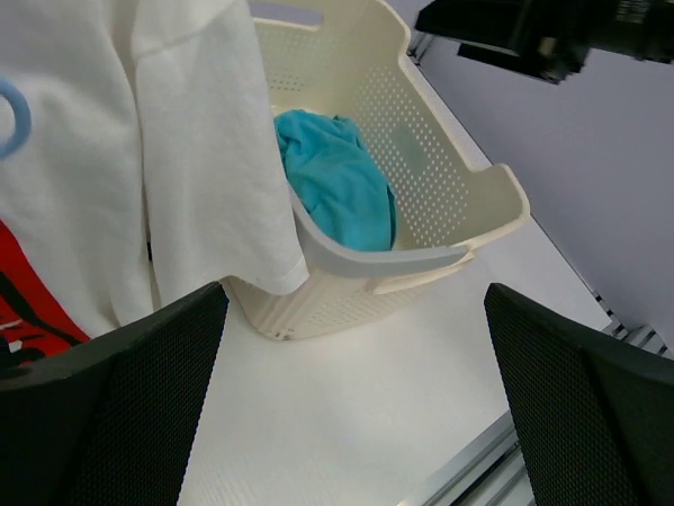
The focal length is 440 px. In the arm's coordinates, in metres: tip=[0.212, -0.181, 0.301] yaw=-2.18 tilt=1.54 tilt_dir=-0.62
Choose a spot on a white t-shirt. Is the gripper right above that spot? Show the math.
White t-shirt: at (135, 134)
Going straight down, the gripper lands at: (201, 463)
Error right in the picture ~ -0.086 m
Error up in the picture ~ 0.056 m
Picture right, in the arm's axes = (cos(yaw), sin(yaw)) = (cos(-2.18), sin(-2.18)) = (-0.572, -0.820)
Picture up, in the arm's axes = (-sin(yaw), cos(yaw)) = (0.820, -0.572)
Move = error right * picture right + error up * picture up = -0.086 * (-0.572, -0.820) + 0.056 * (0.820, -0.572) = (0.095, 0.038) m
Goal = tip + move = (0.212, -0.181) + (0.095, 0.038) = (0.307, -0.143) m
Length of the move = sqrt(0.095**2 + 0.038**2) = 0.102 m
Lined up (within 0.02 m)? 0.102 >= 0.02, so no
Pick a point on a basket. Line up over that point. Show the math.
Basket: at (473, 191)
Going straight down, the gripper lands at: (201, 463)
Error right in the picture ~ 0.208 m
Error up in the picture ~ 0.271 m
Picture right, in the arm's axes = (cos(yaw), sin(yaw)) = (cos(-2.18), sin(-2.18)) = (-0.572, -0.820)
Picture up, in the arm's axes = (-sin(yaw), cos(yaw)) = (0.820, -0.572)
Move = error right * picture right + error up * picture up = 0.208 * (-0.572, -0.820) + 0.271 * (0.820, -0.572) = (0.103, -0.326) m
Goal = tip + move = (0.212, -0.181) + (0.103, -0.326) = (0.315, -0.507) m
Length of the move = sqrt(0.103**2 + (-0.326)**2) = 0.342 m
Lined up before the move (within 0.02 m)? 0.342 >= 0.02, so no
